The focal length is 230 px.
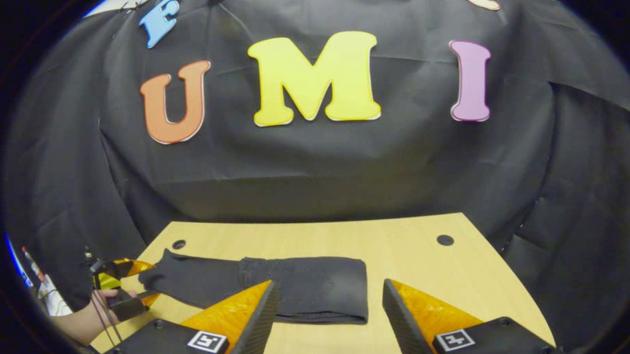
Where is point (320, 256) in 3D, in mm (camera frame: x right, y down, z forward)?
(12, 239, 558)

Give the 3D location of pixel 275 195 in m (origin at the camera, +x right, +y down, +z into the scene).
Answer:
(-0.124, 0.066, 0.696)

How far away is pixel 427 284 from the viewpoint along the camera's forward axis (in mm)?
405

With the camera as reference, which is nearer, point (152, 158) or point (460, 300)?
point (460, 300)

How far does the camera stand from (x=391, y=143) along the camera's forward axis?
1.946ft

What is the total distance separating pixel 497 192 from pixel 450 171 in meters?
0.246

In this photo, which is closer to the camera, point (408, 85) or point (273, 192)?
point (408, 85)

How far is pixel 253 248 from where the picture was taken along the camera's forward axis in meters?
0.601

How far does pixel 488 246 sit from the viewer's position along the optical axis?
48.0 centimetres

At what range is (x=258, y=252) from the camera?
1.914 ft

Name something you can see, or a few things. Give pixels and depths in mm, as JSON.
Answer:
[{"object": "dark jeans", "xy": [311, 288], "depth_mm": 407}]

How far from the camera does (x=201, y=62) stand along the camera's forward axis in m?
0.540

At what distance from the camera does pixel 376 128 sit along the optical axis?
1.928ft

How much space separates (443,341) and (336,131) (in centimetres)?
59.5

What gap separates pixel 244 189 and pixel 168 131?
351 millimetres

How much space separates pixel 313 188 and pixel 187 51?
2.196 feet

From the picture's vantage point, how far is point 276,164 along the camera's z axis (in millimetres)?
659

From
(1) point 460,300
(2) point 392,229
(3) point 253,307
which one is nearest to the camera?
(3) point 253,307
